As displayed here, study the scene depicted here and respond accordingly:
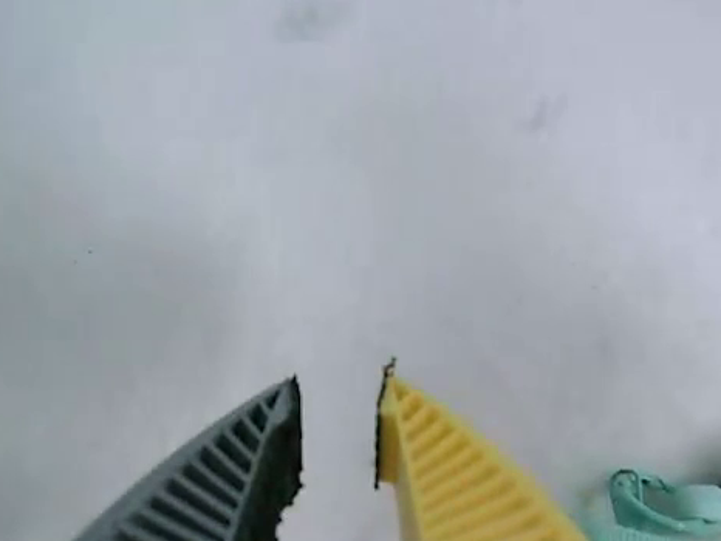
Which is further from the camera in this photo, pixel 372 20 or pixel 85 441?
pixel 372 20

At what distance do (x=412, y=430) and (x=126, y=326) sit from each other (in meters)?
0.107

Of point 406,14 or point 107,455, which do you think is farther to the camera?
point 406,14

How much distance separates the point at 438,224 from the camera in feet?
0.703

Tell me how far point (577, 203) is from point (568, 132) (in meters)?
0.025

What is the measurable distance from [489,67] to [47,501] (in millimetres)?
186

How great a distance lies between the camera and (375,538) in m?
0.182

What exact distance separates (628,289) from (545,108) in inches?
2.56

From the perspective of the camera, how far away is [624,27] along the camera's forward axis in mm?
246

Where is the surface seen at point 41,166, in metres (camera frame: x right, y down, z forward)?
(-0.094, -0.031, 0.207)

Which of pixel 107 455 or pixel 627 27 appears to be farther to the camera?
pixel 627 27

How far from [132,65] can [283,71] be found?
47mm

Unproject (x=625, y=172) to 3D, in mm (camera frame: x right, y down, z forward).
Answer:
(85, -31, 227)

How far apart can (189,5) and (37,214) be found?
8.4cm

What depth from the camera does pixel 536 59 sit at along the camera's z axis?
9.36 inches

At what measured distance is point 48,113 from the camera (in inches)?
8.38

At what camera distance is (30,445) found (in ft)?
0.591

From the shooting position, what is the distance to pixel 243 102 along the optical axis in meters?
0.221

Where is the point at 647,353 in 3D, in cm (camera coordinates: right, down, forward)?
(8.5, 2.4, 20.7)

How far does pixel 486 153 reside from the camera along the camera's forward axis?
22.4 centimetres

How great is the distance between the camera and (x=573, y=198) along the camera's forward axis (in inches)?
8.74
